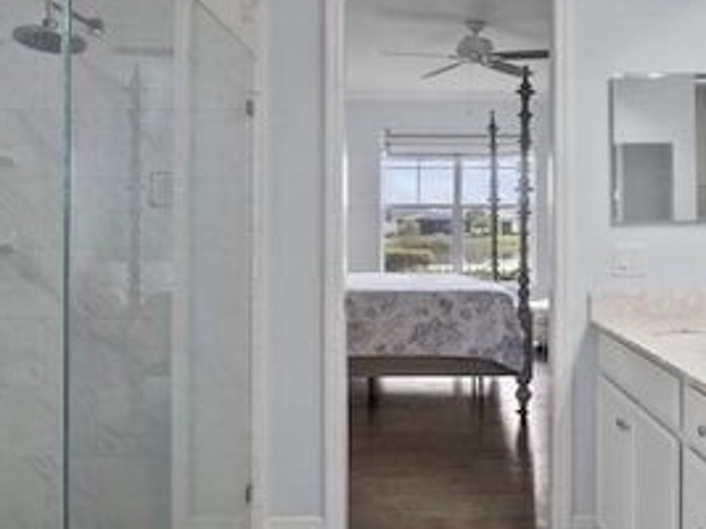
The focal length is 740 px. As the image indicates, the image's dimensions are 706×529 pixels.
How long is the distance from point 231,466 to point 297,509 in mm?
368

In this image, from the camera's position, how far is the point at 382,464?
139 inches

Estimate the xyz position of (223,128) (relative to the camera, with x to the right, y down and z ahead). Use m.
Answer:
(-0.37, -0.41, 2.25)

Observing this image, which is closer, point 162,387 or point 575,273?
point 162,387

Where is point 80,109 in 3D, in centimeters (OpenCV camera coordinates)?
(-48, -28, 140)

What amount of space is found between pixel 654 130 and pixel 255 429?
1714mm

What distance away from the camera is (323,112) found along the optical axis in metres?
2.57

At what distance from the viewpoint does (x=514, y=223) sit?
7.54 metres

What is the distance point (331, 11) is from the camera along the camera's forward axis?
2537 millimetres

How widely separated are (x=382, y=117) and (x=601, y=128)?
5.21m

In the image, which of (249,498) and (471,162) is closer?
(249,498)

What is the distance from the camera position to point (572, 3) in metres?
2.47

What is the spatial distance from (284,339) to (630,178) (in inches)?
52.4

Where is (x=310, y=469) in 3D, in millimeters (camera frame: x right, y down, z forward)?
(-129, 700, 2636)

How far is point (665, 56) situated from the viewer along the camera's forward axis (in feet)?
8.07

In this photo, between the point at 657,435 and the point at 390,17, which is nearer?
the point at 657,435

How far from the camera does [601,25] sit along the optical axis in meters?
2.47

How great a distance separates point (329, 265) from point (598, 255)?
3.09 feet

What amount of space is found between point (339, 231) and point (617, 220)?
971 millimetres

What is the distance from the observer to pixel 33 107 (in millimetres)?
1564

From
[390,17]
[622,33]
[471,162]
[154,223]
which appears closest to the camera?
[154,223]

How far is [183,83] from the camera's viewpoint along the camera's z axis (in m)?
1.93

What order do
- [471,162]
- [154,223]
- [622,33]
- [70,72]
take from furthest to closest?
[471,162], [622,33], [154,223], [70,72]
